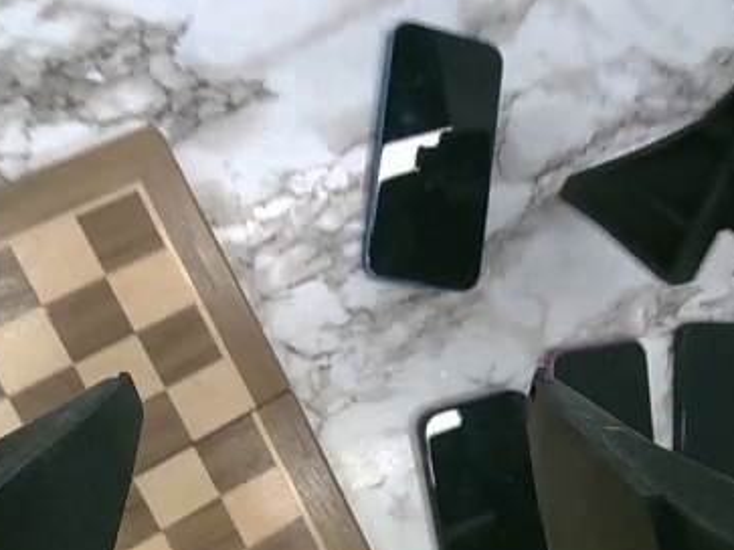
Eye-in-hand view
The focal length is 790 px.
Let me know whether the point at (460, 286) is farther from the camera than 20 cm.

Yes.

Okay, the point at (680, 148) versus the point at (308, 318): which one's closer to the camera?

The point at (680, 148).

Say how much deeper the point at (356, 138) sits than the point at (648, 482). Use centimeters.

34.8 cm.

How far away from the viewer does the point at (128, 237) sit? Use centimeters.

36.8 cm.

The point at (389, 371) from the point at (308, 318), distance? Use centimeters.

5.5 cm.

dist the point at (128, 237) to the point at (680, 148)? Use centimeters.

24.4 cm.

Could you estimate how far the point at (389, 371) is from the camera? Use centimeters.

44.0 cm.

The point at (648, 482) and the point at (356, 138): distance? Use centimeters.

36.4 cm.

